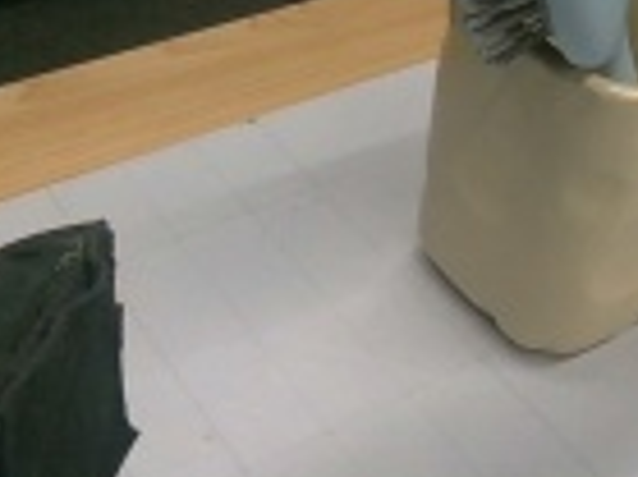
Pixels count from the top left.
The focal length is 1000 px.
Operator: Camera-to-spot at column 612, row 57 range, in centimeters?
Robot: Approximately 25.8 centimeters.
Operator: Need the camera-distance difference: the spot at column 475, row 337 minus the spot at column 245, row 474. Report lengths in centimeters.
Robot: Approximately 4.5 centimeters.
Operator: Distance of the spot at column 511, row 428 from the lens, in centimeters?
Robot: Approximately 30.9 centimeters.
Operator: How far is the spot at column 580, row 346 away from the spot at column 475, row 337, in centimeters?
Robot: Approximately 3.6 centimeters.
Operator: From this vantage point, how far off is the spot at column 580, row 346, in centimeters?
Robot: Approximately 32.1 centimeters.
Operator: Distance of the spot at column 195, row 286 from the lens, in centimeters?
Robot: Approximately 35.1 centimeters.
Operator: Kindly provide the distance between the spot at column 612, row 57 and the spot at column 511, row 428. Report lengths in centimeters.
Robot: Approximately 11.8 centimeters.
